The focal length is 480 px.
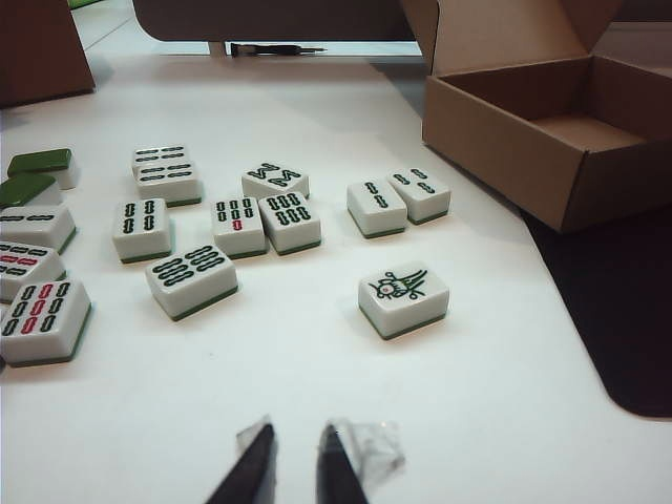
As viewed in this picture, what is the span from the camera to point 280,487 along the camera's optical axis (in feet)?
0.666

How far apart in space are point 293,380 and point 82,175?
293mm

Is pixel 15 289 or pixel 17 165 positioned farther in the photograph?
pixel 17 165

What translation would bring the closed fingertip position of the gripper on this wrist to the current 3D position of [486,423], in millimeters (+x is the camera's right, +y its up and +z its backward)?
(76, -43, -132)

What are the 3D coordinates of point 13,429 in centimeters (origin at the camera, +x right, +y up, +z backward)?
(-15.6, -8.3, -22.3)

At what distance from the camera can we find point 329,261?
0.321 meters

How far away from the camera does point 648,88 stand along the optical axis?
43.9 cm

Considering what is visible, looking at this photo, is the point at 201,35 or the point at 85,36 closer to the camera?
the point at 201,35

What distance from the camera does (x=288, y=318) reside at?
0.280m

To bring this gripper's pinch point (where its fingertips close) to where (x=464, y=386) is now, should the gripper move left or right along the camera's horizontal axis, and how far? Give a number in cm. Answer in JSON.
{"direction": "right", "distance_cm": 7.0}

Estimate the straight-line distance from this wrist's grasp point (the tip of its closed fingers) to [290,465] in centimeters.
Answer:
12.9

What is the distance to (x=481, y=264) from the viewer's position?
1.049ft

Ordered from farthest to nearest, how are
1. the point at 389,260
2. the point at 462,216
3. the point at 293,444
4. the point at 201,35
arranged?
the point at 201,35, the point at 462,216, the point at 389,260, the point at 293,444

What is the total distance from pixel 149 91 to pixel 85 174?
204 millimetres

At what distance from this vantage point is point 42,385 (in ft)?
0.799

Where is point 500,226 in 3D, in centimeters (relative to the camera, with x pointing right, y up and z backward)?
(11.5, 2.0, -35.5)

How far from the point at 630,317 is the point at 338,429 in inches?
7.18

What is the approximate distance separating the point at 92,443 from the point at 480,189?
320 millimetres

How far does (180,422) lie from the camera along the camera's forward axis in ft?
0.745

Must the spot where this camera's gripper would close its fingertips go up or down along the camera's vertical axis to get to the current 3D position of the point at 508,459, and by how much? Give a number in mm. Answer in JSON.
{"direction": "down", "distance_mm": 54}

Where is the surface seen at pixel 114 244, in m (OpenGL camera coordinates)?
(-0.149, 0.006, -0.310)

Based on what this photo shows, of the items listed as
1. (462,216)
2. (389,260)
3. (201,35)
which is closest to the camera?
(389,260)

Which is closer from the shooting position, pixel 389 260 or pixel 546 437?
pixel 546 437

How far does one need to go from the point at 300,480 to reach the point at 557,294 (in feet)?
0.621

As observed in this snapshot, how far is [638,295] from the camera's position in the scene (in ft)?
0.958

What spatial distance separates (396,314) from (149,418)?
13.3 centimetres

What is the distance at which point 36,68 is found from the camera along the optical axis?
529 millimetres
